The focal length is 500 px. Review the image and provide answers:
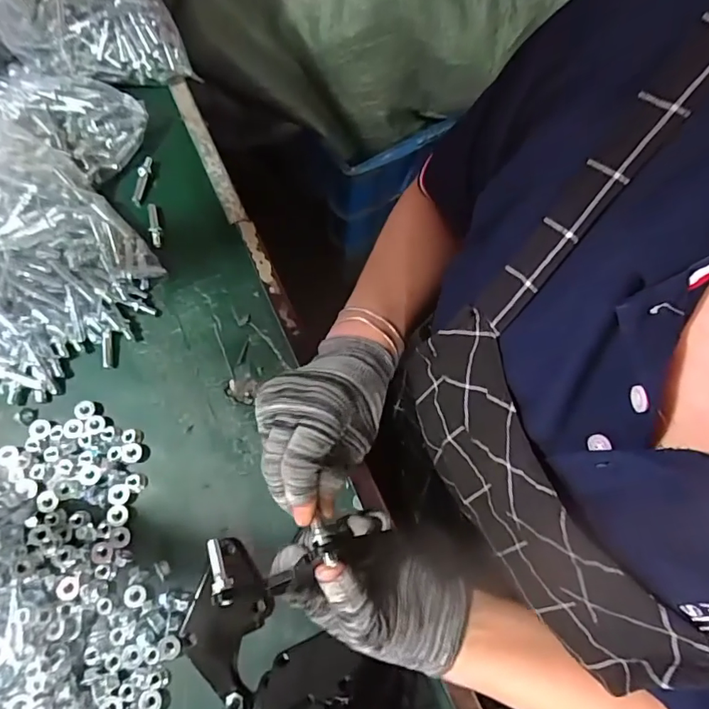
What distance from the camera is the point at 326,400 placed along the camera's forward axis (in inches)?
11.57

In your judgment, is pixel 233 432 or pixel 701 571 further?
pixel 233 432

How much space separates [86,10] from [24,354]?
0.356m

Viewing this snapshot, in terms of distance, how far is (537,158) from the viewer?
25.9cm

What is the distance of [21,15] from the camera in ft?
1.503

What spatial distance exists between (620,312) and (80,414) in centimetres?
41.8

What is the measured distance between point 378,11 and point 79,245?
0.678m

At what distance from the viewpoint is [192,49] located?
0.847 metres

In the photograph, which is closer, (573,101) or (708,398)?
(708,398)

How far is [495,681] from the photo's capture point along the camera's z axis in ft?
1.085

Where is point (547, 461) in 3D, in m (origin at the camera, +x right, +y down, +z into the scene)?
(0.098, 0.054, 0.252)

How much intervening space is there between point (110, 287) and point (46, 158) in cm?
14.0

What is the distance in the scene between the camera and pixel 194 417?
1.455ft

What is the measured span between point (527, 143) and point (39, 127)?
47.1 cm

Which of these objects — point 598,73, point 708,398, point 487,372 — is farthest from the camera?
point 487,372

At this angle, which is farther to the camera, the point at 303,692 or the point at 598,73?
the point at 303,692

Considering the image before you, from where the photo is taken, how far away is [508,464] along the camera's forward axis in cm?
27.4

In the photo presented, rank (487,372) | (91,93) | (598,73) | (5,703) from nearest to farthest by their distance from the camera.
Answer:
1. (598,73)
2. (487,372)
3. (5,703)
4. (91,93)

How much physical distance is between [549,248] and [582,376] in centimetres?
6.8

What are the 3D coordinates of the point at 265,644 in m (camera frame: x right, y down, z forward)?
(-0.069, 0.226, 0.388)

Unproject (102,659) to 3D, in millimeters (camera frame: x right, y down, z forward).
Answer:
(-189, 229, 373)

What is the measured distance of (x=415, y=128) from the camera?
106.4 cm

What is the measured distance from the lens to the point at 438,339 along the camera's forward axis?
31.8 cm
